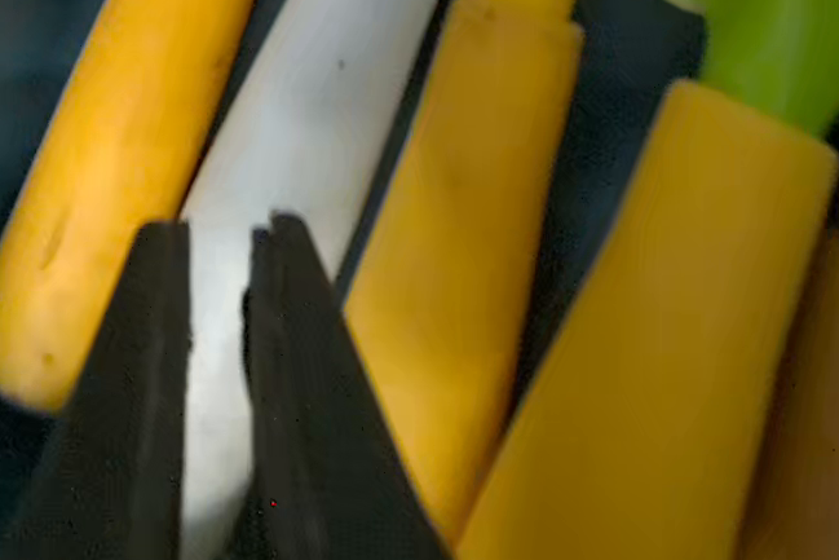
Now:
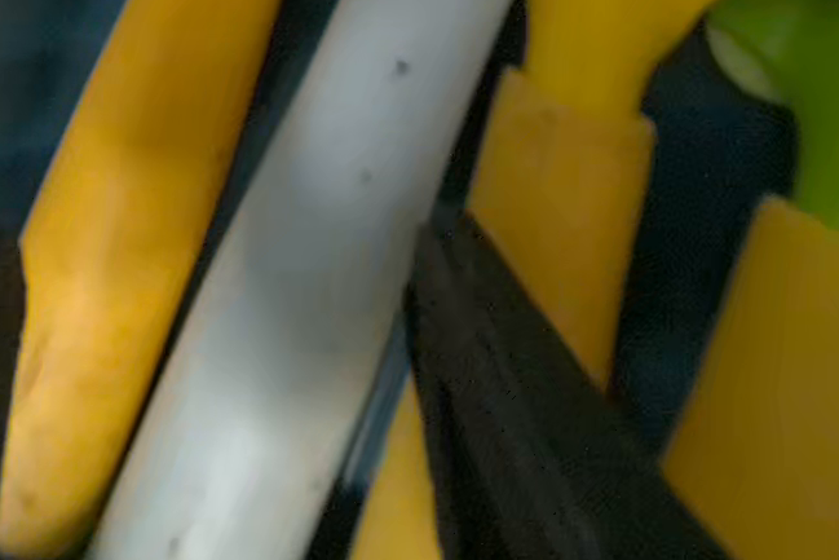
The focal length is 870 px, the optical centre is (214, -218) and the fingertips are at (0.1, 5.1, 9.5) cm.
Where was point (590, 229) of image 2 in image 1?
[528, 107]
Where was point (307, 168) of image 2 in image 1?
[293, 58]
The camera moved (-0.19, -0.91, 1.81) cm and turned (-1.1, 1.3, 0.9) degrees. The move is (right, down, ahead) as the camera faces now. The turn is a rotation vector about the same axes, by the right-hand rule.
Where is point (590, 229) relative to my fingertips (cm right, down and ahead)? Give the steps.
In image 1: (528, 107)
Lens distortion: small
With the camera's turn undone = (528, 107) rotated by (1.1, -1.3, -0.9) degrees = (509, 81)
Parallax in y = 81 − 229 = -148 px
Pixels from centre = 81 − (-218) = 299 px
Depth = (focal length × move down − pixels from centre × move ahead) / parallax = (870 × (-0.91) − 299 × 1.81) / (-148) = (-791.7 − 541.19) / (-148) = -1332.89 / (-148) = 9.0 cm
Right of the camera ≈ 3.9 cm
Down from the camera ≈ 4.3 cm
From the fingertips = (right, down, depth) − fingertips = (3.9, 4.3, 9.0) − (0.1, 5.1, 9.5) = (3.8, -0.8, -0.5) cm
Is that point where the fingertips would close? maybe
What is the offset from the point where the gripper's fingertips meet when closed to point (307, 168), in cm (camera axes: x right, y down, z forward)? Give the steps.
In image 1: (293, 58)
Lens distortion: small
With the camera's turn undone = (293, 58) rotated by (1.1, -1.3, -0.9) degrees = (277, 38)
Parallax in y = 38 − 168 = -130 px
Pixels from centre = 38 − (-218) = 256 px
Depth = (focal length × move down − pixels from centre × move ahead) / parallax = (870 × (-0.91) − 256 × 1.81) / (-130) = (-791.7 − 463.36) / (-130) = -1255.06 / (-130) = 9.7 cm
Right of the camera ≈ 1.0 cm
Down from the camera ≈ 4.0 cm
From the fingertips = (right, down, depth) − fingertips = (1.0, 4.0, 9.7) − (0.1, 5.1, 9.5) = (0.9, -1.1, 0.2) cm
Is that point where the fingertips would close? maybe
